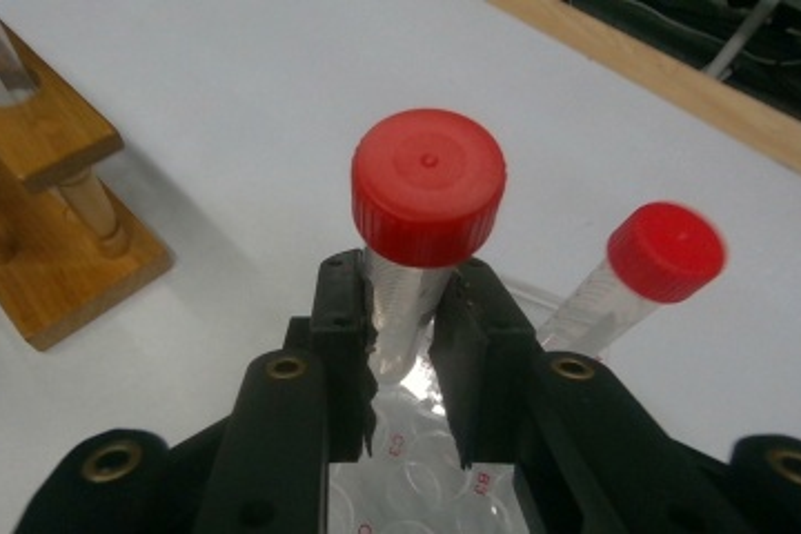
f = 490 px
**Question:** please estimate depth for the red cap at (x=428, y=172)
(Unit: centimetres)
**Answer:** approx. 5.1cm

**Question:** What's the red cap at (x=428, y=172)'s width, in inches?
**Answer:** approx. 0.6in

